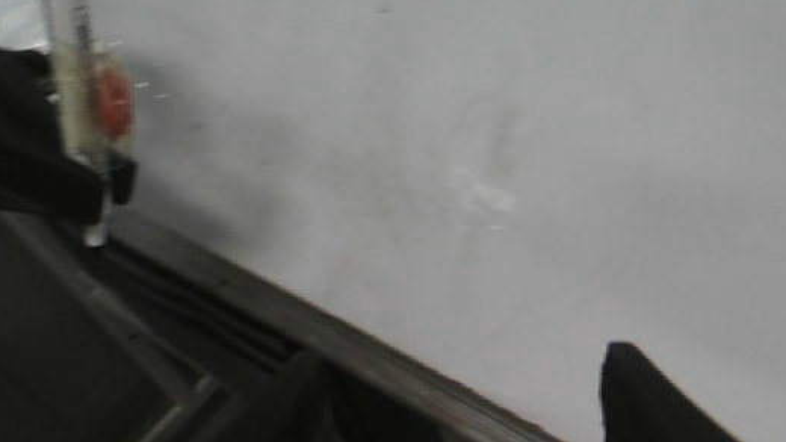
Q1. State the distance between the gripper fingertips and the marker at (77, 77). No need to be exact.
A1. 219 mm

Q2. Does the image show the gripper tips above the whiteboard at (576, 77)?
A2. No

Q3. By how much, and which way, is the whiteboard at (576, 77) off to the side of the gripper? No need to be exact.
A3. Right 46 mm

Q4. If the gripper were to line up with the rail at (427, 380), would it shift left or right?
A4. Left

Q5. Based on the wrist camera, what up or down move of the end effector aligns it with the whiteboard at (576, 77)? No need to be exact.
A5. Up 14 mm

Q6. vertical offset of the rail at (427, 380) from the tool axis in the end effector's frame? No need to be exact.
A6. Down 116 mm

